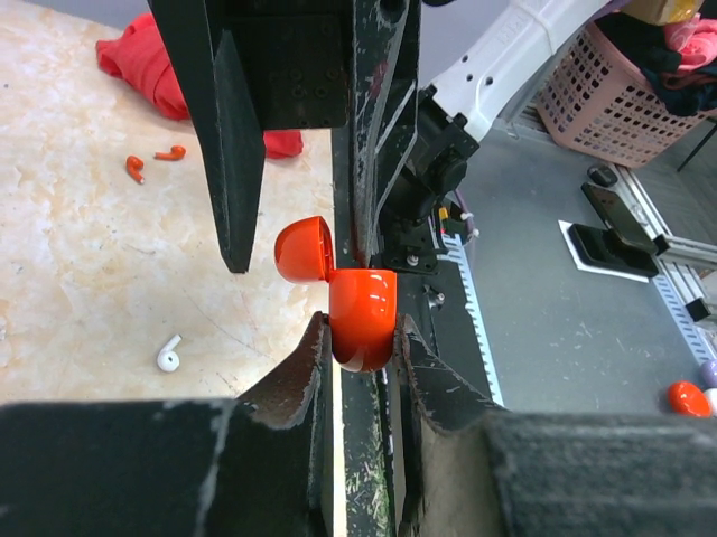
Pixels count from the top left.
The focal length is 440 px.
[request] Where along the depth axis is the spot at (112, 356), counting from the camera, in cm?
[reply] 33.9
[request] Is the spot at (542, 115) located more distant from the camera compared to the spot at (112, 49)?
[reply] Yes
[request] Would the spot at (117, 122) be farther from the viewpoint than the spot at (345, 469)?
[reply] Yes
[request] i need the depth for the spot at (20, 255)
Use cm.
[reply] 35.8
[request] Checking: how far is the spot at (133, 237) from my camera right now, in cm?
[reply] 40.5
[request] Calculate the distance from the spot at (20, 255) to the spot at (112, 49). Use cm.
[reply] 28.4
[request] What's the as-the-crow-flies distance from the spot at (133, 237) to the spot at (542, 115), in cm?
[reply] 75.8
